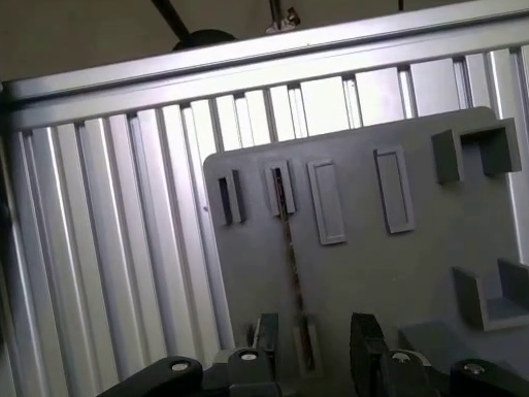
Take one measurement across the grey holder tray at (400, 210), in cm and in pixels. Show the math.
Physical size ≈ 20.5 cm
Edges: (228, 304), (515, 252)
Size in the image = √((515 - 228)² + (304 - 252)²) = 292 px
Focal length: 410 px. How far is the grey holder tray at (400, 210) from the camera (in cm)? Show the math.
Depth = focal length · physical size / size in the image = 410 · 20.5 / 292 = 28.8 cm
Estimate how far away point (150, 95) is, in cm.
29.4
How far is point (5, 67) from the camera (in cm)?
109.5
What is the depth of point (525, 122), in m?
0.285
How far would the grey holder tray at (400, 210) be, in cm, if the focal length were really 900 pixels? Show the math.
Depth = focal length · physical size / size in the image = 900 · 20.5 / 292 = 63.2 cm
